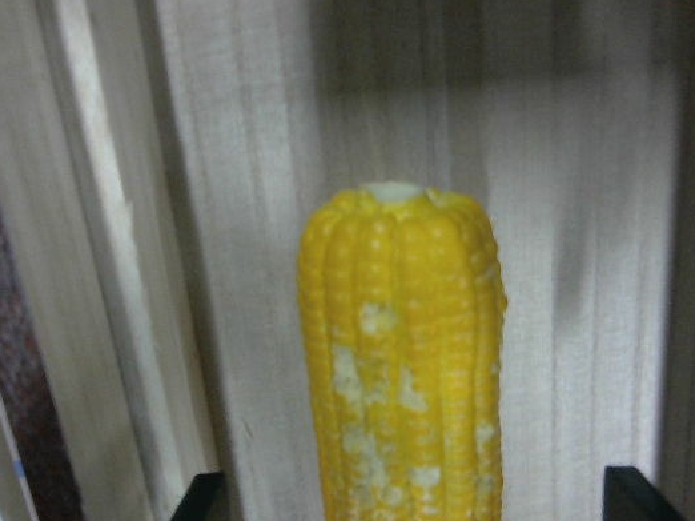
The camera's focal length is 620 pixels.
[request] what is distance of pixel (245,193) to the camera
[reply] 17.2 centimeters
[request] Along the viewing direction, how far away is pixel (494,152)?
[reply] 17.3 centimeters
[request] depth from camera for pixel (545,440)
[reply] 20.2 centimeters
[request] How far back from the lens is pixel (515,159)?
[reply] 17.4 centimeters
[request] Distance of pixel (545,440) relative to pixel (515,159)?
[reply] 9.4 centimeters
[request] Pixel (374,209) and pixel (237,37): which is further from the camera?
[reply] Pixel (237,37)
[request] what is distance of pixel (364,69) to the camera
[reply] 16.4 centimeters
